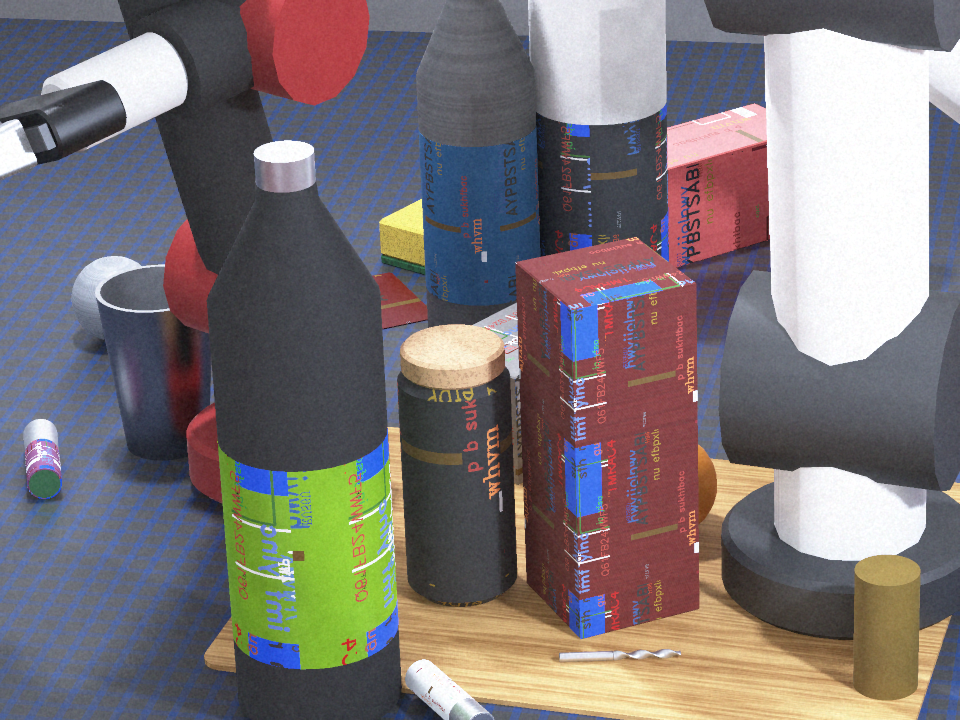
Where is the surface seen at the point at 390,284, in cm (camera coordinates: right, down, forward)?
(-6.2, -5.2, 224.7)

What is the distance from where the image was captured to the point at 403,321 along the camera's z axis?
219.0cm

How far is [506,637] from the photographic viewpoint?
1.795 m

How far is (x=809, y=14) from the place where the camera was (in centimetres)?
162.9

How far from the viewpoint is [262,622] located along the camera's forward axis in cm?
169.0

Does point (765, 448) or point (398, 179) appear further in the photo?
point (398, 179)

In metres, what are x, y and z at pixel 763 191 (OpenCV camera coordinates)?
(0.198, -0.118, 2.276)

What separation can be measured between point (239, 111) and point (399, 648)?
12.73 inches

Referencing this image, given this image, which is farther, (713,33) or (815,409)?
(713,33)

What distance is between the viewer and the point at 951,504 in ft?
6.046

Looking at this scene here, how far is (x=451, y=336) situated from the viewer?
1.797 metres

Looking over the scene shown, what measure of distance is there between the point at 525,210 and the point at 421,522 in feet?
1.152

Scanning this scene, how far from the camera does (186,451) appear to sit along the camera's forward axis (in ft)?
6.616

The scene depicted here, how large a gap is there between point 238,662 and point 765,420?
1.018ft

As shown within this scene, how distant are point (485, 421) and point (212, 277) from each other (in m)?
0.219

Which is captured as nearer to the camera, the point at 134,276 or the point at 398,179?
the point at 134,276

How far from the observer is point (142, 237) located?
2.342m
